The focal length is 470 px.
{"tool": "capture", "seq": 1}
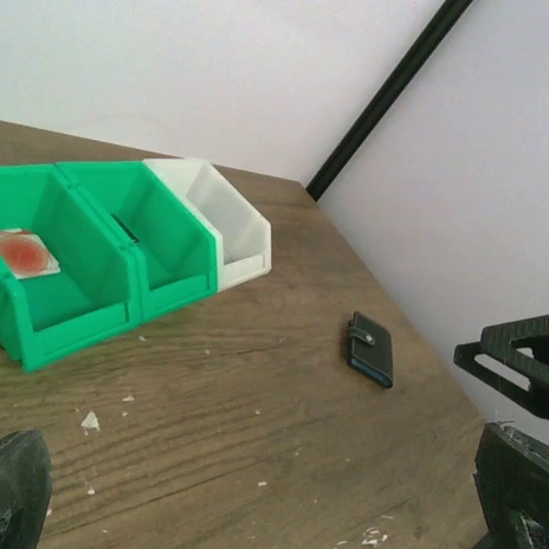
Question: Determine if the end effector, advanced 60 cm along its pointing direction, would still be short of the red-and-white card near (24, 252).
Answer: no

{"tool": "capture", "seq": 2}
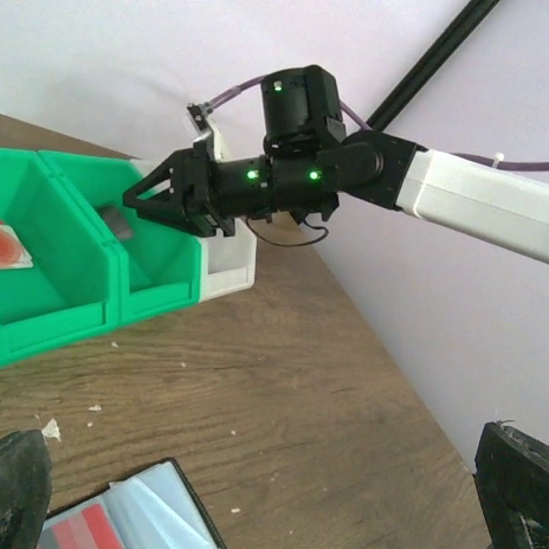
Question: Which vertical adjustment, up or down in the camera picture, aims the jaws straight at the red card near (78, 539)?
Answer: down

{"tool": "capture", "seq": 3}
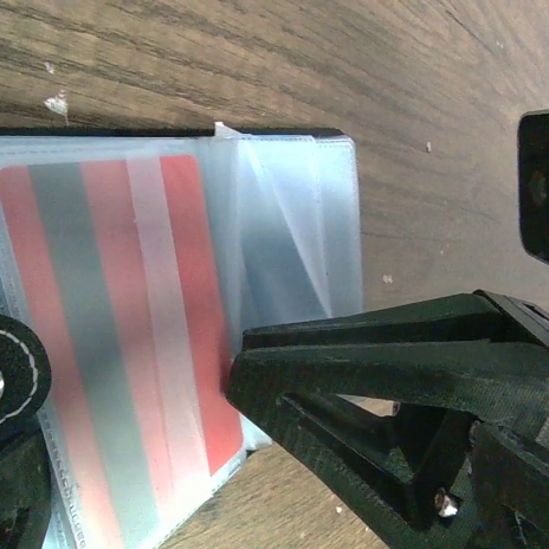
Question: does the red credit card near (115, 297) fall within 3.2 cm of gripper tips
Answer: no

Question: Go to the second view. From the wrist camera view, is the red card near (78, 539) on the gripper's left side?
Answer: yes

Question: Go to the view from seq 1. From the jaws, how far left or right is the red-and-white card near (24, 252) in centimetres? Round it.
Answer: left 24 cm

